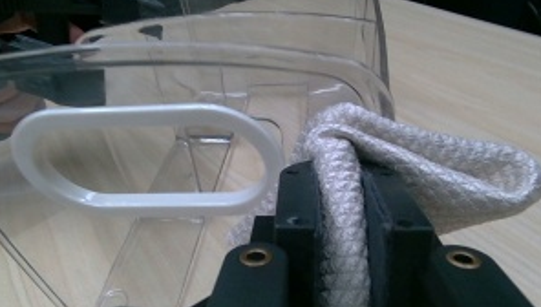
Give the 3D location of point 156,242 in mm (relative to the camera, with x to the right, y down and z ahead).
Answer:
(-70, 55, 248)

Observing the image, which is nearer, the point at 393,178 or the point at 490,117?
the point at 393,178

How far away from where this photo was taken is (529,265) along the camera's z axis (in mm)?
204

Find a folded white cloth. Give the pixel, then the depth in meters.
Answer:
[441, 165], 0.097 meters

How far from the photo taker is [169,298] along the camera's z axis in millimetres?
215

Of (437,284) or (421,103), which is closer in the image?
(437,284)

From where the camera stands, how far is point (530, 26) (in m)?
1.530

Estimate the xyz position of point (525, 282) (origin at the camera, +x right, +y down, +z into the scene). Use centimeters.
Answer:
(13.4, 6.8, 19.7)

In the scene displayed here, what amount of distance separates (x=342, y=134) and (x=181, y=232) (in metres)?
0.177

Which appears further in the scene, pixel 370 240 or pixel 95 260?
pixel 95 260

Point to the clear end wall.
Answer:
(136, 64)

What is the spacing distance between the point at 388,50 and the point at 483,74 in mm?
102

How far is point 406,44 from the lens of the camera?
1.422ft

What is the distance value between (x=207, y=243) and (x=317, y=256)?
0.578 ft

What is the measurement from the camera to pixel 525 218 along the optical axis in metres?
0.230

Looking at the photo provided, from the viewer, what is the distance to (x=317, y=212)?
0.256ft

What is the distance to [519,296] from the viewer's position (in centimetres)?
5.6

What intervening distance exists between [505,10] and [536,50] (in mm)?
1255

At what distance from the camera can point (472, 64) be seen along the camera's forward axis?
1.255 ft
